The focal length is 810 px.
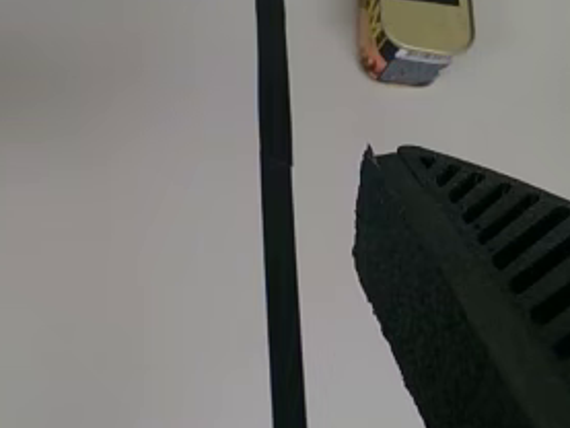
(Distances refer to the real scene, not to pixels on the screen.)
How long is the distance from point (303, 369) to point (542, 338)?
1.211 feet

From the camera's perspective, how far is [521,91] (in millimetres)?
539

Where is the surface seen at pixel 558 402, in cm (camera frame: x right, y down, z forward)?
(2.3, 1.6, 7.6)

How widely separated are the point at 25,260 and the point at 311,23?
0.770 feet

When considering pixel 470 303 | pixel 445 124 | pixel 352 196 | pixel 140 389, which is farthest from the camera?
pixel 445 124

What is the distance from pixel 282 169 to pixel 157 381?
0.142 meters

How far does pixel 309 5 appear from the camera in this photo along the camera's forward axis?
0.525 m

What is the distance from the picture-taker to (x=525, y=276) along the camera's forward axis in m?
0.092

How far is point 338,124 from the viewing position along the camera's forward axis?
0.500 m

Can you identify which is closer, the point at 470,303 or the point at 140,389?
the point at 470,303

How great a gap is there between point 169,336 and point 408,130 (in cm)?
19.4

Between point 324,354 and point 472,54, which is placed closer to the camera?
point 324,354

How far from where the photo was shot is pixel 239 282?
452 mm

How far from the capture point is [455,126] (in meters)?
0.518

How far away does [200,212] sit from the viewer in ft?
1.510

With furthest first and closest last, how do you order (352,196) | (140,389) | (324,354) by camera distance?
1. (352,196)
2. (324,354)
3. (140,389)

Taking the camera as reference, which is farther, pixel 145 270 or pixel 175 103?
pixel 175 103

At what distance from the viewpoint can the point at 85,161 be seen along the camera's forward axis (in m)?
0.453

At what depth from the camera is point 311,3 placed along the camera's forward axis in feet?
1.725

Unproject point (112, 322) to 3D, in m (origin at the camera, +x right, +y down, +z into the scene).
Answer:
(-0.091, 0.057, 0.428)

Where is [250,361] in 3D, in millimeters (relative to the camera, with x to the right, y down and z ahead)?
(-20, 77, 440)

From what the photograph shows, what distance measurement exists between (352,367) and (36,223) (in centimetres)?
18.7

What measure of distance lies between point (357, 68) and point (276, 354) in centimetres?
18.7
